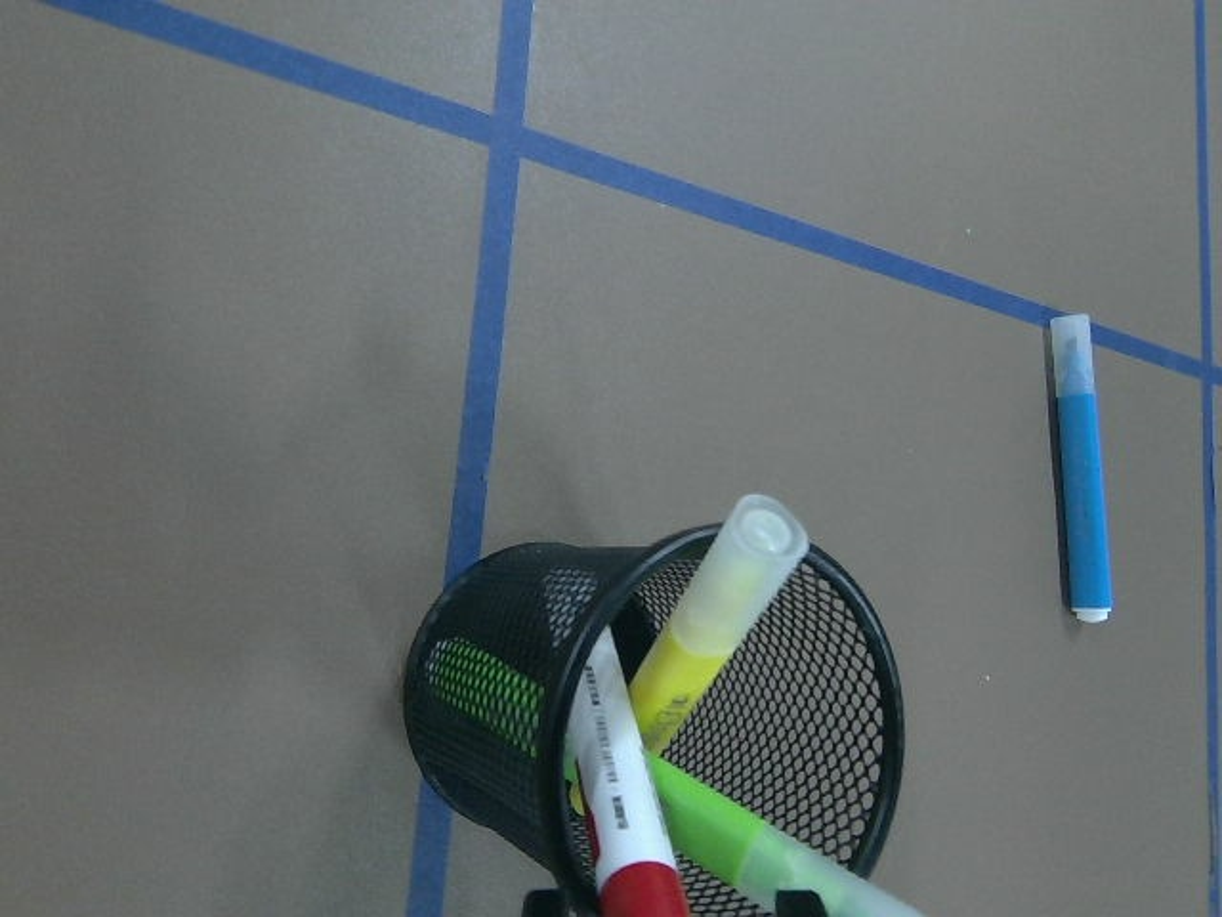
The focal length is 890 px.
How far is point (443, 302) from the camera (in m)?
0.26
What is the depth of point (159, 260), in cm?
22.0
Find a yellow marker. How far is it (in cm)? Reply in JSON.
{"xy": [760, 543], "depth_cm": 16.4}
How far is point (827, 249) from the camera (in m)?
0.33
